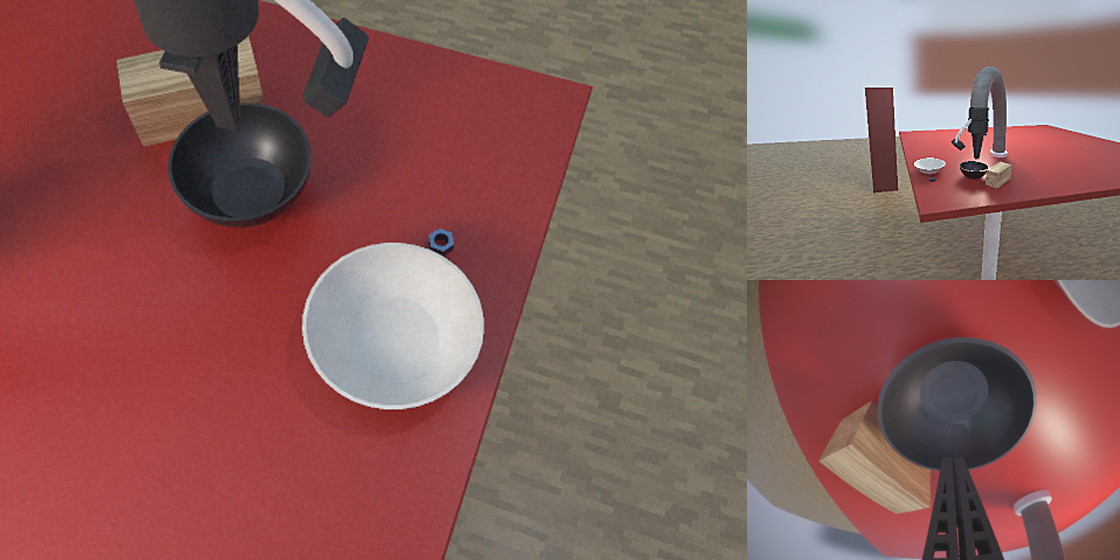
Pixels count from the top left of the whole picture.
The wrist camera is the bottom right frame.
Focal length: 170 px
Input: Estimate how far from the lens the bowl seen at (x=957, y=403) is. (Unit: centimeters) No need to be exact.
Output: around 16 cm
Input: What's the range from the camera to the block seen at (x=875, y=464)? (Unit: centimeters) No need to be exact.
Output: around 13 cm
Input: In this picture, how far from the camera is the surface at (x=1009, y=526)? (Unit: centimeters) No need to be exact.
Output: around 44 cm
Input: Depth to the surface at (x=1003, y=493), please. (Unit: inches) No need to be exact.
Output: around 11 in
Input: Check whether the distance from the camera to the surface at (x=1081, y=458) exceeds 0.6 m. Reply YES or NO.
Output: NO
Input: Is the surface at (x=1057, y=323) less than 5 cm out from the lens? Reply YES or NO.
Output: NO
